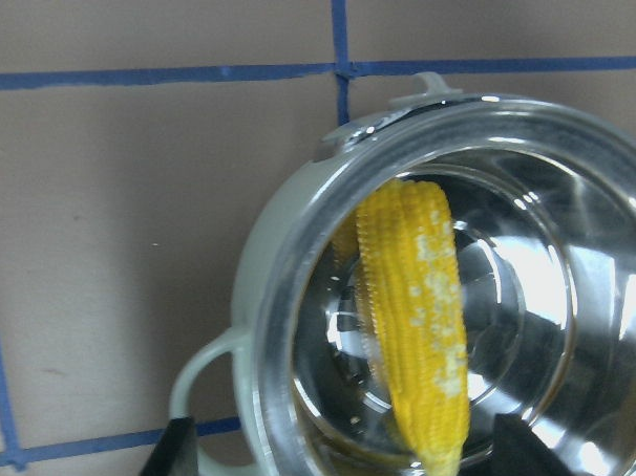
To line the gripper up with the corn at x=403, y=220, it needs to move 3.9 cm to the right.
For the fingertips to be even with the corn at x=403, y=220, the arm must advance 10.2 cm.
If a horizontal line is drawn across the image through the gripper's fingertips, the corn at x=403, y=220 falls above it.
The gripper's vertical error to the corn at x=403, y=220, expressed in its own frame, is 6.4 cm up.
